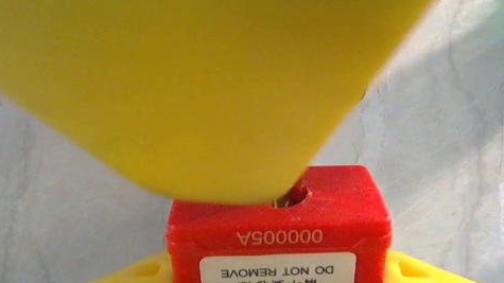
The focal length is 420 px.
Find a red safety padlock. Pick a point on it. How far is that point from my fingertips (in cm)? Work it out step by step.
Where the fingertips would meet: pixel (280, 277), depth: about 9.3 cm
Red safety padlock: pixel (279, 282), depth: about 7.1 cm
Ahead = object depth - fingertip depth = 7.1 - 9.3 = -2.2 cm
Right of the fingertips: about 0.0 cm
Down from the fingertips: about -0.7 cm
Total distance = sqrt(ahead^2 + right^2 + down^2) = sqrt((-2.2)^2 + 0.0^2 + (-0.7)^2) = 2.3 cm
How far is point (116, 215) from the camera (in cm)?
29.7
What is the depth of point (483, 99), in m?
0.285
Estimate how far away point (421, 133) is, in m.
0.283
